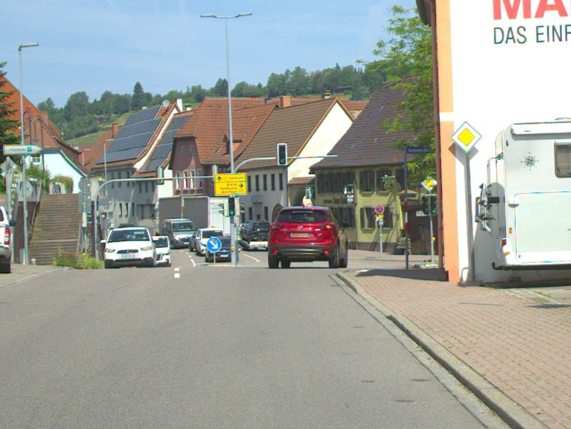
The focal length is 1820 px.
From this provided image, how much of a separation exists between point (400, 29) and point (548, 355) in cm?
4389

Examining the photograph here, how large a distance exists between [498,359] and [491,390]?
2398 millimetres

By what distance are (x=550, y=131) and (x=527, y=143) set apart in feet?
1.43

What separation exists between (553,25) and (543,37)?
280 millimetres

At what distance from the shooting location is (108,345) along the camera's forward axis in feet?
66.1

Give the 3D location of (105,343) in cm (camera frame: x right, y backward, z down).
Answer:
(-197, -2000, 140)

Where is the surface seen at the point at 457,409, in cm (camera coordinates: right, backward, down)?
(132, -1390, 148)

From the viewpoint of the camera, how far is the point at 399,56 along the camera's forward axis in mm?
58899

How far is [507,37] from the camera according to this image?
109 ft

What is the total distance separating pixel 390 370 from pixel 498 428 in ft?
14.9

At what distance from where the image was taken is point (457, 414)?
13513 mm

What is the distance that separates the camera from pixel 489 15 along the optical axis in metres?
33.7

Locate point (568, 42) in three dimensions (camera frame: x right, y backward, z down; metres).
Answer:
(5.13, -33.02, -3.09)

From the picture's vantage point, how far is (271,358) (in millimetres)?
18708

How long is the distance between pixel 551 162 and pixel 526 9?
13.6 ft

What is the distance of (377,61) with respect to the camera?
58837 mm

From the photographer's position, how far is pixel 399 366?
1739cm

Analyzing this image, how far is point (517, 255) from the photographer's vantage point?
29.8 meters
